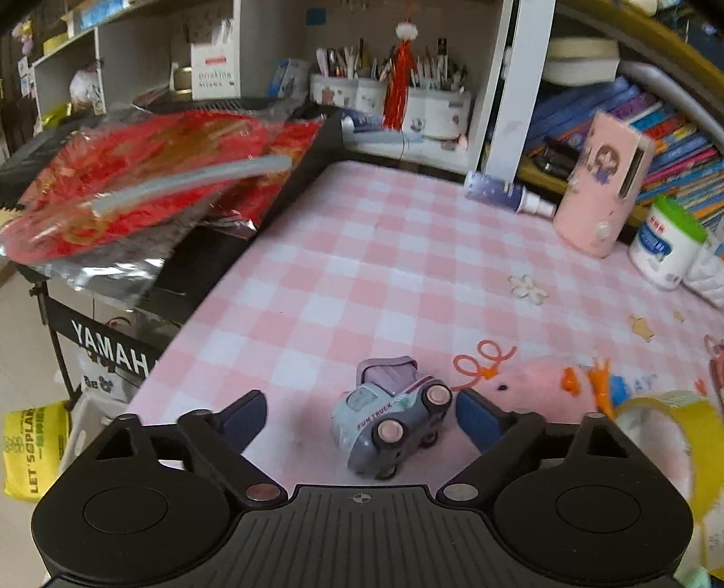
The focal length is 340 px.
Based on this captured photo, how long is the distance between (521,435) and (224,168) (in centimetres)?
27.3

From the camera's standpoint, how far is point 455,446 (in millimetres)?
172

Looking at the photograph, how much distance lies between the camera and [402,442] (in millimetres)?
136

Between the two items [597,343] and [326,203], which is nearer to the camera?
[597,343]

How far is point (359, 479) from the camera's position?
0.515ft

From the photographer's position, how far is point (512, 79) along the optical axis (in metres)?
0.29

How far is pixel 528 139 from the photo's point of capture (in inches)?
15.56

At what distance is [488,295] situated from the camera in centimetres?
26.1

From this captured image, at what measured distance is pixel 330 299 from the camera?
0.24 meters

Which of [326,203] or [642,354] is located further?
[326,203]

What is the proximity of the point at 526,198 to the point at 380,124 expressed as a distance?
28.2 centimetres

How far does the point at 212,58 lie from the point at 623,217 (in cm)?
66.5

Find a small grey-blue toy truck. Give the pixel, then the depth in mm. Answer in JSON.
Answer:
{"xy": [391, 418], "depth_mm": 138}

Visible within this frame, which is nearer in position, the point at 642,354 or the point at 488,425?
the point at 488,425

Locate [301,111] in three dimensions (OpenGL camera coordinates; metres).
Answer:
(-0.070, 0.228, -0.330)

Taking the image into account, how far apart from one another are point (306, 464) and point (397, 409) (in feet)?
0.20

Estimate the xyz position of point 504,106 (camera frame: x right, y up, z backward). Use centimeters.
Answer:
(16.4, 24.1, -31.7)

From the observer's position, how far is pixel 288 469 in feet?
0.51
